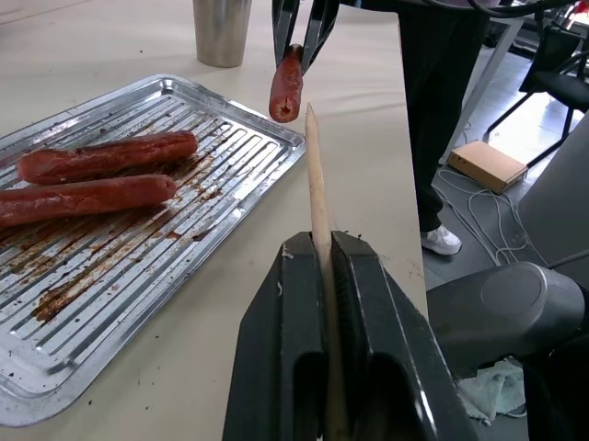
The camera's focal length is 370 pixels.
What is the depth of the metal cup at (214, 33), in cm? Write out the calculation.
Actual size ~ 5.0 cm
Opposite edges: (195, 33), (246, 33)
Size in pixels = 246 - 195 = 51 px
Distance = focal length * actual size / size in pixels = 370 * 5.0 / 51 = 36.3 cm
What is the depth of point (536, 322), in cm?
32.0
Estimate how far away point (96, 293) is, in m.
0.152
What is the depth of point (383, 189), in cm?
24.8
